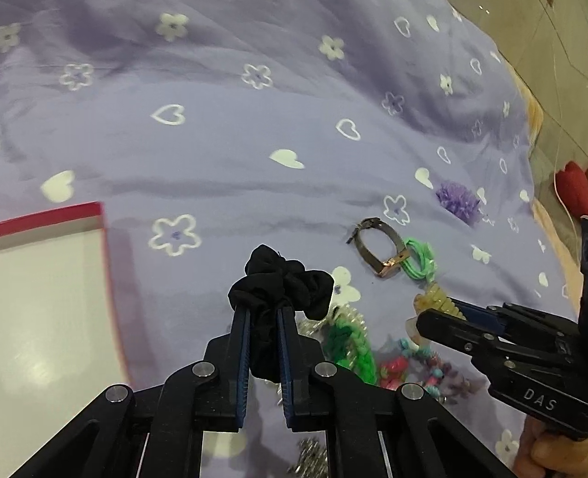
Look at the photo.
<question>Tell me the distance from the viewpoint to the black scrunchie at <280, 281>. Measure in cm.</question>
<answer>Roughly 12.9 centimeters.</answer>
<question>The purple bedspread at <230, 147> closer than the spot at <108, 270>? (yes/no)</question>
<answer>No.</answer>
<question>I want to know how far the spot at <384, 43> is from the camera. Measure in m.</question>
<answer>Roughly 0.376 meters.</answer>
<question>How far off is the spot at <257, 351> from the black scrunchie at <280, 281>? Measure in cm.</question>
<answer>Roughly 3.4 centimeters.</answer>
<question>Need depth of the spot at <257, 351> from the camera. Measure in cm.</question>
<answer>Roughly 11.0 centimeters.</answer>
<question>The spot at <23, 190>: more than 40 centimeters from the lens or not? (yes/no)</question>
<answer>No.</answer>
